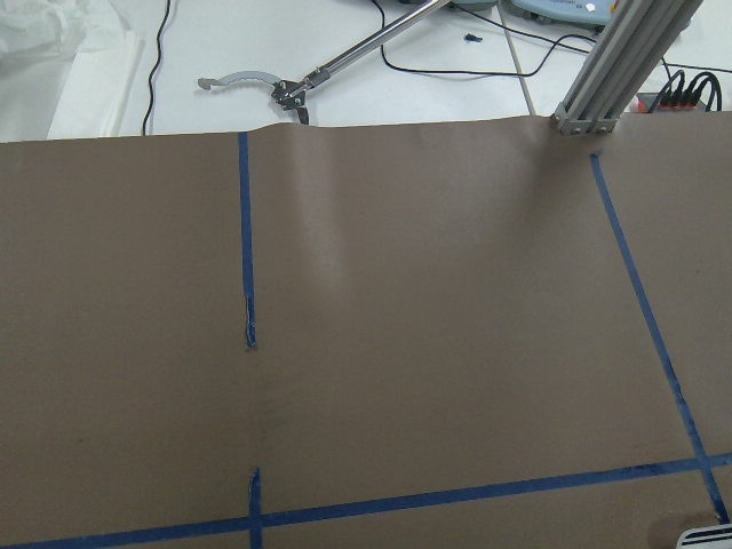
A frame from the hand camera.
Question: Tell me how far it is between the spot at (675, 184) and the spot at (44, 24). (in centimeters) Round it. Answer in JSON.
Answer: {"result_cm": 85}

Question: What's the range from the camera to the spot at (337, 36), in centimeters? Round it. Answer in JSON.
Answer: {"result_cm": 81}

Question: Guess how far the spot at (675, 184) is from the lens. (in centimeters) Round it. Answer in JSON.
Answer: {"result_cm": 61}

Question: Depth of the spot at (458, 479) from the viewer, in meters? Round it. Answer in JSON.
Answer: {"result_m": 0.46}

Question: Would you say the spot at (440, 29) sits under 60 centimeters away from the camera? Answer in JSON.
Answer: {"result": false}

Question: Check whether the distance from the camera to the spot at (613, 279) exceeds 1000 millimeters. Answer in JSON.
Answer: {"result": false}

